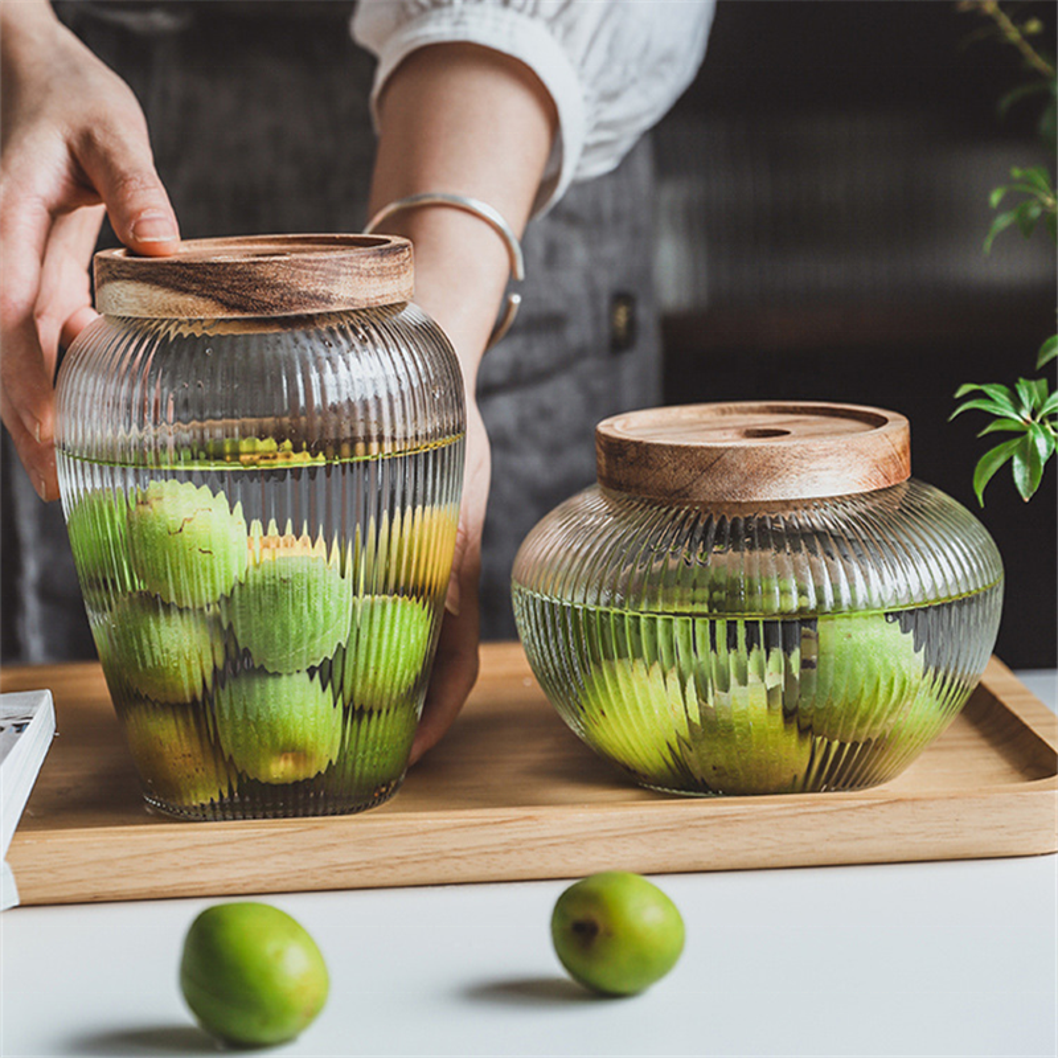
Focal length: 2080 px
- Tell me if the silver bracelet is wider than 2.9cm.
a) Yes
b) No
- a
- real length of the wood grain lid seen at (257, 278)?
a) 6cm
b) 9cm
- b
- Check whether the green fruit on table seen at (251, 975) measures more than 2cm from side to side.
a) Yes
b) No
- a
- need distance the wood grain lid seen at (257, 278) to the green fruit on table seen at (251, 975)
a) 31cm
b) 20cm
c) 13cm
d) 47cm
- b
